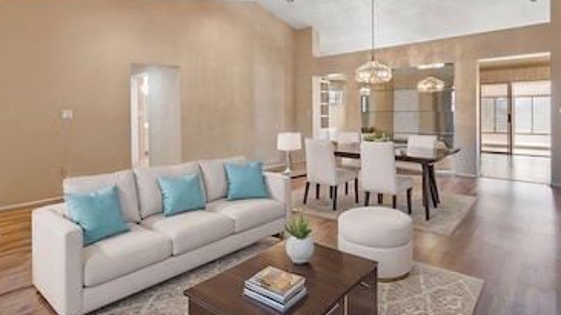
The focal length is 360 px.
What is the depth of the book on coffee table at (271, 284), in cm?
194.1
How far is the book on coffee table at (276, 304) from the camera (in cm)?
190.6
